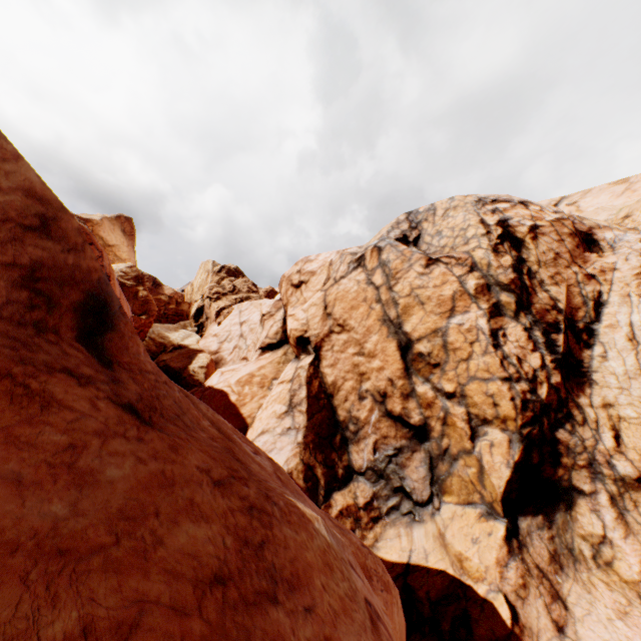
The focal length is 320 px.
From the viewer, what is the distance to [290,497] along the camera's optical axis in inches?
124

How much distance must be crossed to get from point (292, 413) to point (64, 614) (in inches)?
669

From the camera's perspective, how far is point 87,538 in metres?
1.42

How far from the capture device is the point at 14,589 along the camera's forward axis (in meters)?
1.12

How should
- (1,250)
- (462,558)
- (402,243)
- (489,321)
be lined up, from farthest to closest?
(402,243) → (489,321) → (462,558) → (1,250)

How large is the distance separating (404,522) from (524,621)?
5.69 meters

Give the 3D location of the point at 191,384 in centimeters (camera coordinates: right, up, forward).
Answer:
(-1532, -757, 3816)

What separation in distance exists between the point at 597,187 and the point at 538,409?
54.4 metres

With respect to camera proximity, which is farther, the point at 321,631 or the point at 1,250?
the point at 321,631

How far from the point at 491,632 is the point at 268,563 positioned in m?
13.4

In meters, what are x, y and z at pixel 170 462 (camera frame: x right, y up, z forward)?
(-1.00, -0.95, 2.14)

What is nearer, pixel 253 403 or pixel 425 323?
pixel 425 323

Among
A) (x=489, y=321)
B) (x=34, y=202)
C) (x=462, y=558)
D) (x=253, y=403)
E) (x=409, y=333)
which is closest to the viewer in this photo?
(x=34, y=202)

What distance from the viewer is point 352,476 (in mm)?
17016

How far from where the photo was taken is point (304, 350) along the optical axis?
2100cm

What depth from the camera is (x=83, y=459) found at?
66.5 inches

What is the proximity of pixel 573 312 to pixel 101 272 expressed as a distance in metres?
20.3

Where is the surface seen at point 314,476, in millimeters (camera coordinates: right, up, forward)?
(-273, -7714, 15875)

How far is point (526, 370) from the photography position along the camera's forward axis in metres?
14.4

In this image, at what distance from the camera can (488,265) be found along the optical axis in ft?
55.0

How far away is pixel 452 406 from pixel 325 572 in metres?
14.5

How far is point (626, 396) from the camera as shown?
14.3m

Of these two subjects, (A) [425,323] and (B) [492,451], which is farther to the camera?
(A) [425,323]
